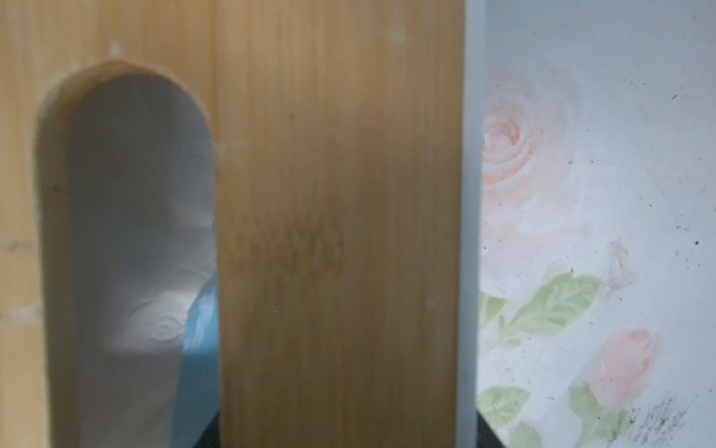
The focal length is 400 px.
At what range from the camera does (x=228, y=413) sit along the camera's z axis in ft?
0.214

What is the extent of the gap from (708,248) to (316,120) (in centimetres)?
27.9

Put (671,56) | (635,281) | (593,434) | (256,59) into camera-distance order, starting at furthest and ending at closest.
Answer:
(593,434) → (635,281) → (671,56) → (256,59)

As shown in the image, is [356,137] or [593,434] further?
[593,434]

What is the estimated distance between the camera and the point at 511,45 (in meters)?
0.192

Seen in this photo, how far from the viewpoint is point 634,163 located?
8.74 inches

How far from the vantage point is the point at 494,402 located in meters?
0.239

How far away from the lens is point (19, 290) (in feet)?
0.216

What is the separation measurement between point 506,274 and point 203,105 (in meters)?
0.194

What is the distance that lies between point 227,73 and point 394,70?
0.088 feet

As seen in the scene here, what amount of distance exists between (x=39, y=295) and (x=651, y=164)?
10.56 inches

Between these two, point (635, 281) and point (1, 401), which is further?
point (635, 281)

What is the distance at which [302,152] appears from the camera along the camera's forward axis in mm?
63

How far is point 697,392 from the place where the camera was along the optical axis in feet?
0.891

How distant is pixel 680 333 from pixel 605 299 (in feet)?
0.194

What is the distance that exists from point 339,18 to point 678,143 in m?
0.240

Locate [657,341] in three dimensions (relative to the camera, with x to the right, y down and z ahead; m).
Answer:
(0.176, 0.062, 0.255)

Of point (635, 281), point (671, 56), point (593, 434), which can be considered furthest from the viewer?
point (593, 434)

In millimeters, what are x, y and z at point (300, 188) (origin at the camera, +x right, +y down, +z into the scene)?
(-9, -5, 63)

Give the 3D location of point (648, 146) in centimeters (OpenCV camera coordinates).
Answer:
(15.4, -4.0, 22.1)

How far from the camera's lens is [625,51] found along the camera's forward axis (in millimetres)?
206

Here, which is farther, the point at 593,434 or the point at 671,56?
the point at 593,434

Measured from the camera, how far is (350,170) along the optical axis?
2.48 inches
